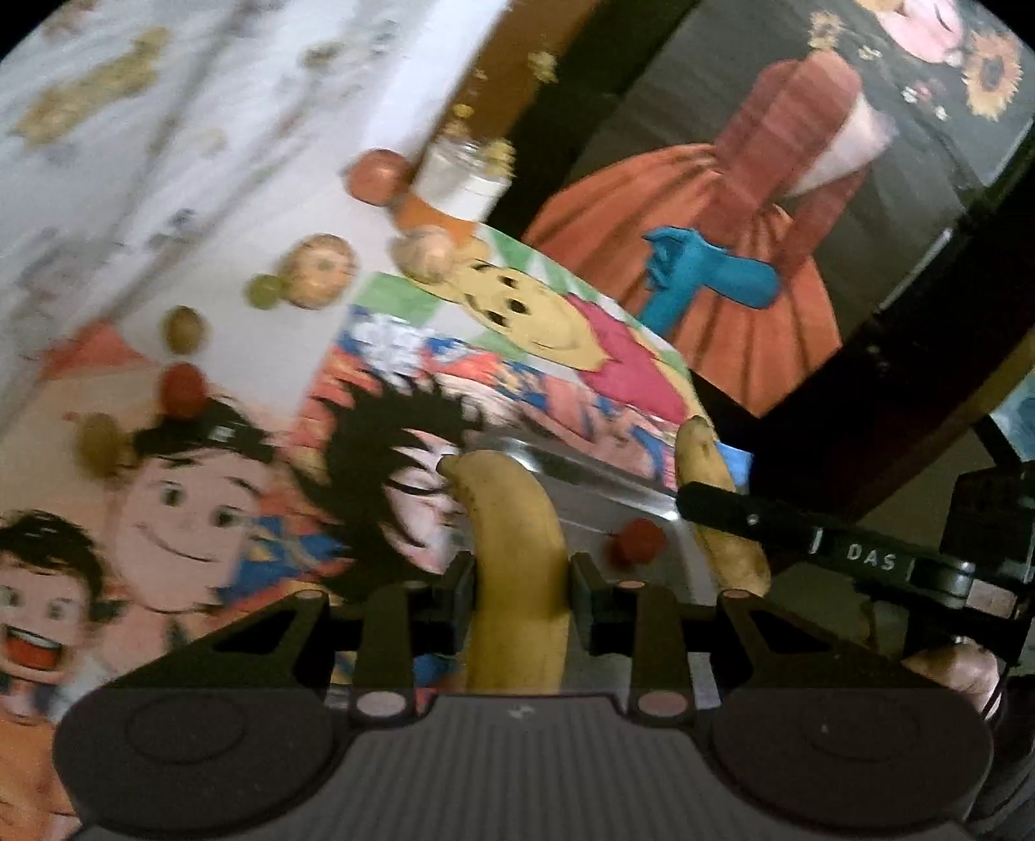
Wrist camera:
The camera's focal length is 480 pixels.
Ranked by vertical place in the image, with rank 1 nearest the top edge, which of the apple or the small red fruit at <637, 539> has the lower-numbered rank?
the apple

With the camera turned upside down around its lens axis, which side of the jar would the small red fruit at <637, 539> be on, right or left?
left

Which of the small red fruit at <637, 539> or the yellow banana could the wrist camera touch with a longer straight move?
the small red fruit

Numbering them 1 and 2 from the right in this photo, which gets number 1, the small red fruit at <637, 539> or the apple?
the small red fruit

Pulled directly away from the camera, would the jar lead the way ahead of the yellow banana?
yes

